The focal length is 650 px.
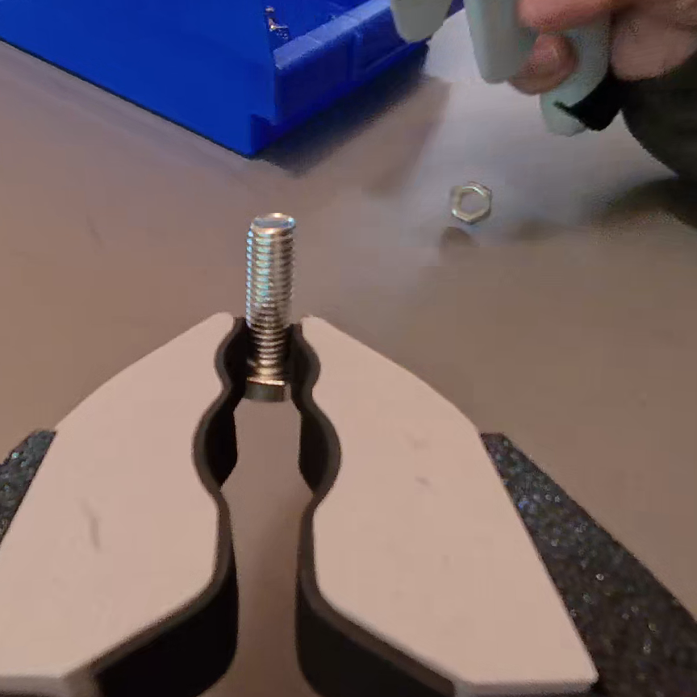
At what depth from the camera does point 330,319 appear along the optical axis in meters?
0.252

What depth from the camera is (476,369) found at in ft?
0.804

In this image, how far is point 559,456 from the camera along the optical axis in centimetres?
22.3

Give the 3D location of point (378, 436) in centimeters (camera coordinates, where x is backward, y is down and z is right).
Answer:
(-9.4, 1.3, 0.4)

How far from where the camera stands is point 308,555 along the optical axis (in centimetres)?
7.4

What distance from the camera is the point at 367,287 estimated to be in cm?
26.7

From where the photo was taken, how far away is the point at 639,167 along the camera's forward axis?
35.6cm

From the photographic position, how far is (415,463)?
0.294 ft

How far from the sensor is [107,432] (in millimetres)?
90

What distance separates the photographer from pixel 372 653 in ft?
0.217

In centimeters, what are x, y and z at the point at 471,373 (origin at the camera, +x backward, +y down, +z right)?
(-24.3, 1.0, 4.2)

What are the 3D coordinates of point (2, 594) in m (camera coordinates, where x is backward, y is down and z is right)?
(-0.065, 0.027, -0.038)
